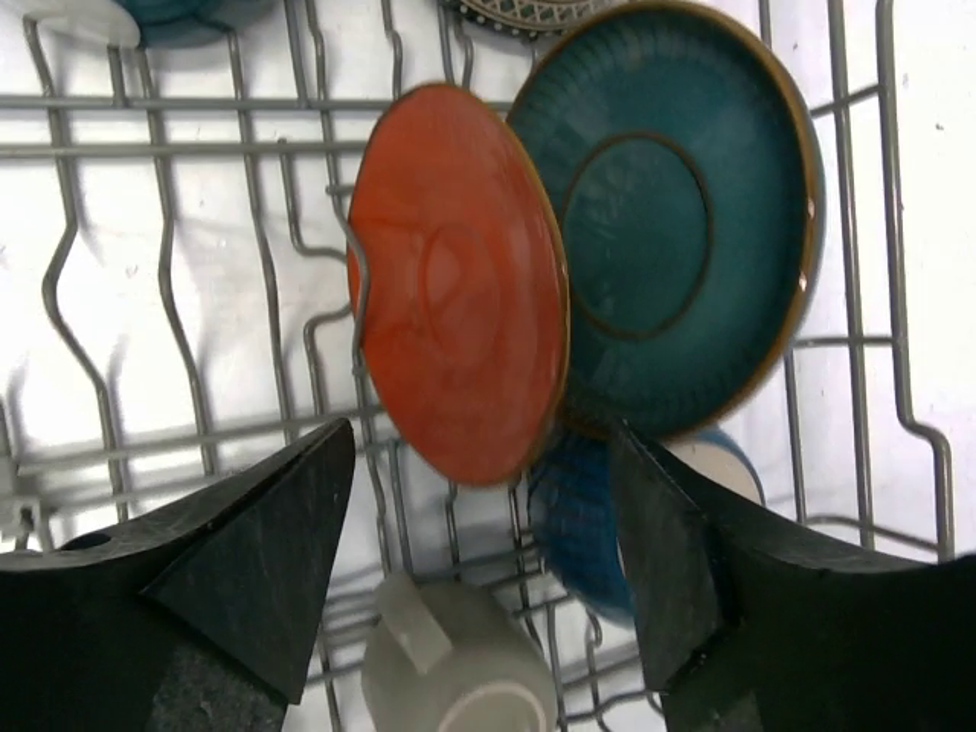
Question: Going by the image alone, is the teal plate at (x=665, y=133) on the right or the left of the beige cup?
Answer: right

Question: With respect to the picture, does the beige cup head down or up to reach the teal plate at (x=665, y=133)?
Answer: up

